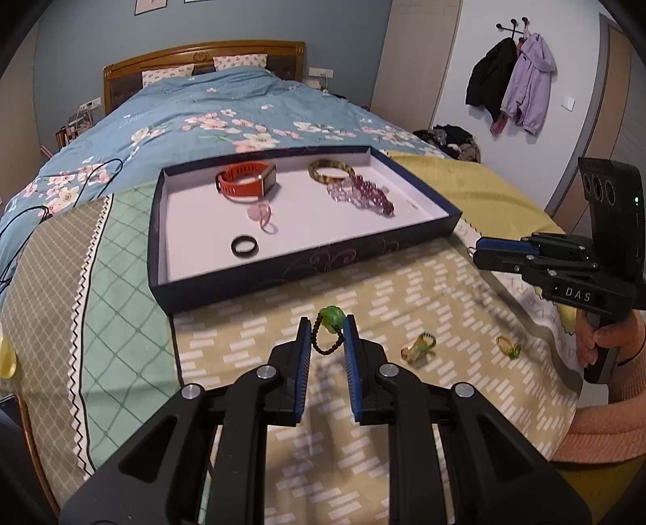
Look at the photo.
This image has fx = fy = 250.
The span of the green stone at x=333, y=316 from edge to edge is 1.3 cm.
Of the green stone at x=333, y=316 and the blue floral duvet at x=176, y=121, the camera is farther from the blue floral duvet.
